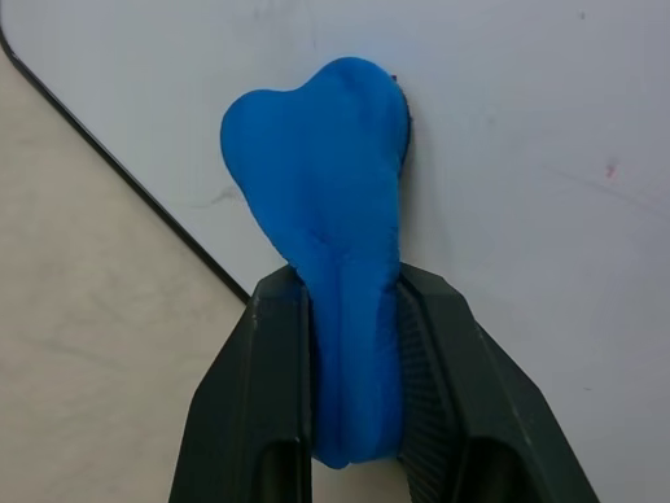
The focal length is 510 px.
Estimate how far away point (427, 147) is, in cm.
10.1
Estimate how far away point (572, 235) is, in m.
0.09
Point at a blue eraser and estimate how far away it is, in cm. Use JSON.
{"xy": [314, 152], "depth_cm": 9.2}
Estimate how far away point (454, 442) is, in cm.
6.1
